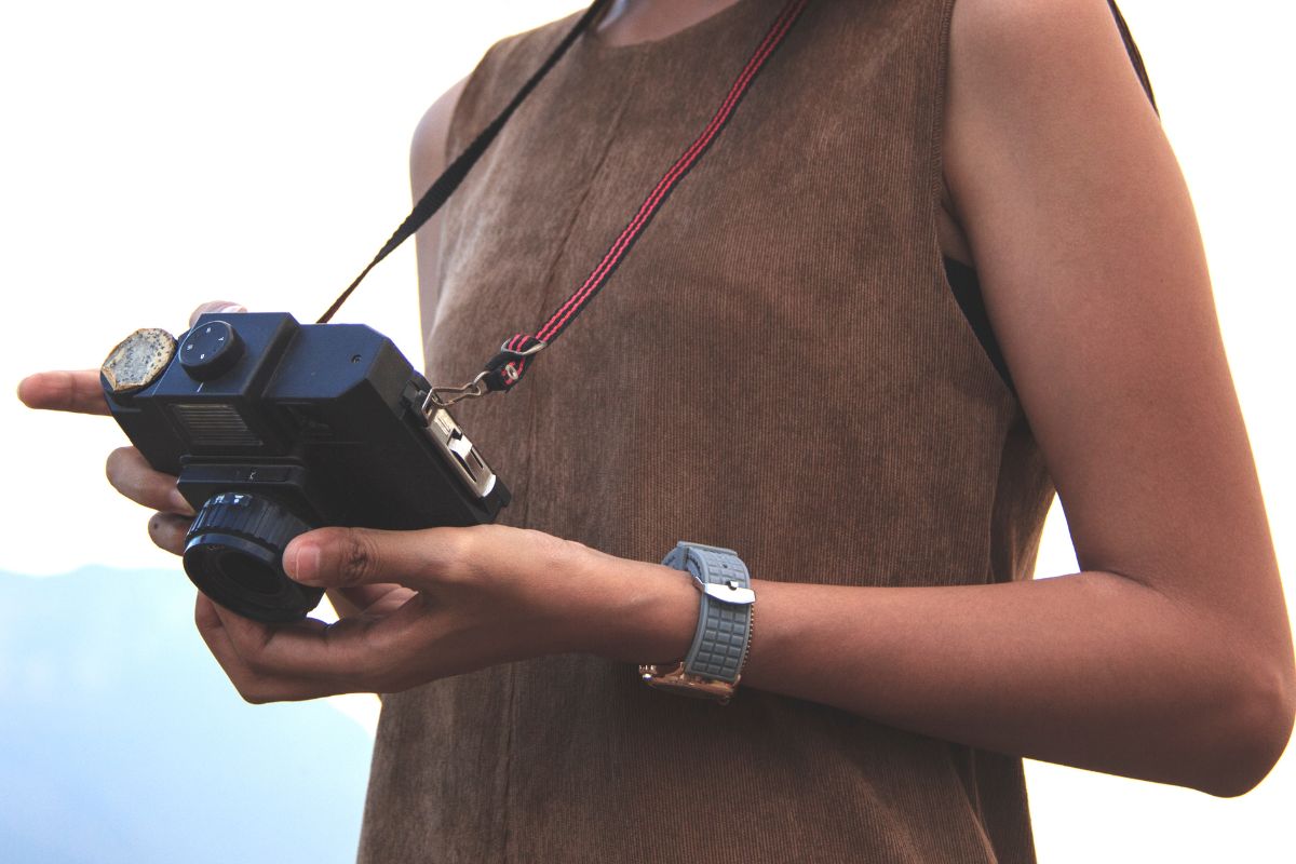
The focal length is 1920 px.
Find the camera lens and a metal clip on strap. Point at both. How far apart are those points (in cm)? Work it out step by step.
Camera lens: at (247, 557), depth ≈ 65.2 cm
Metal clip on strap: at (490, 375), depth ≈ 71.4 cm
Gap in the image plane ≈ 10.0 cm
Depth gap = 71.4 − 65.2 = 6.2 cm
Straight-line distance = √(gap in the image plane² + depth gap²) = √(10.0² + 6.2²) = 11.8 cm
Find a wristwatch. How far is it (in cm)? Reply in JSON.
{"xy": [712, 625], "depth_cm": 67.7}
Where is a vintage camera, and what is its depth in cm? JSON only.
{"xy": [291, 446], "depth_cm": 65.3}
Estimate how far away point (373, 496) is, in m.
0.66
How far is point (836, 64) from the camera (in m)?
0.79
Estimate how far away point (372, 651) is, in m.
0.67
